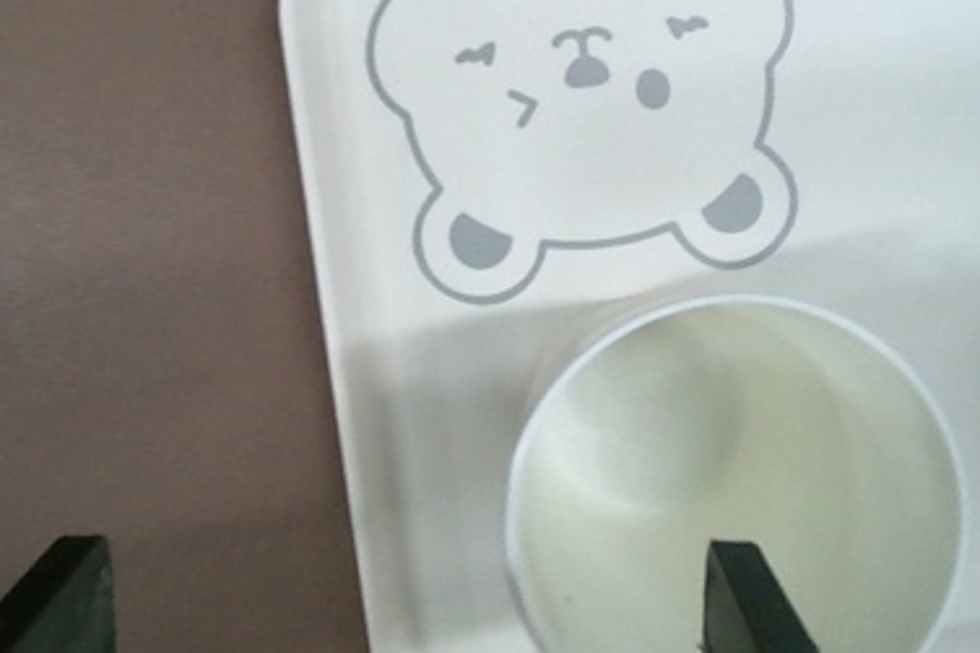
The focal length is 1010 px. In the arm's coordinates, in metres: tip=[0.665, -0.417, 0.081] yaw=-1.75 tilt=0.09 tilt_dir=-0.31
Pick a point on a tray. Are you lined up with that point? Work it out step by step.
Tray: pixel (957, 48)
Going straight down, the gripper lands at: (425, 469)
Error right in the image ≈ 0.131 m
Error up in the image ≈ 0.100 m
Image right, in the arm's axes = (cos(yaw), sin(yaw)) = (cos(-1.75), sin(-1.75)) = (-0.178, -0.984)
Image up, in the arm's axes = (-sin(yaw), cos(yaw)) = (0.984, -0.178)
Move = error right · image right + error up · image up = 0.131 · (-0.178, -0.984) + 0.100 · (0.984, -0.178) = (0.075, -0.147) m
Target = tip + move = (0.665, -0.417) + (0.075, -0.147) = (0.740, -0.564) m
Length of the move = √(0.075² + (-0.147)²) = 0.165 m
Lined up (within 0.02 m)? 0.165 ≥ 0.02, so no
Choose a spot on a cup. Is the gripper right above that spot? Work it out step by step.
Cup: pixel (736, 417)
Going straight down, the gripper lands at: (425, 469)
Error right in the image ≈ 0.076 m
Error up in the image ≈ 0.011 m
Image right, in the arm's axes = (cos(yaw), sin(yaw)) = (cos(-1.75), sin(-1.75)) = (-0.178, -0.984)
Image up, in the arm's axes = (-sin(yaw), cos(yaw)) = (0.984, -0.178)
Move = error right · image right + error up · image up = 0.076 · (-0.178, -0.984) + 0.011 · (0.984, -0.178) = (-0.003, -0.077) m
Target = tip + move = (0.665, -0.417) + (-0.003, -0.077) = (0.662, -0.494) m
Length of the move = √((-0.003)² + (-0.077)²) = 0.077 m
Lined up (within 0.02 m)? 0.077 ≥ 0.02, so no
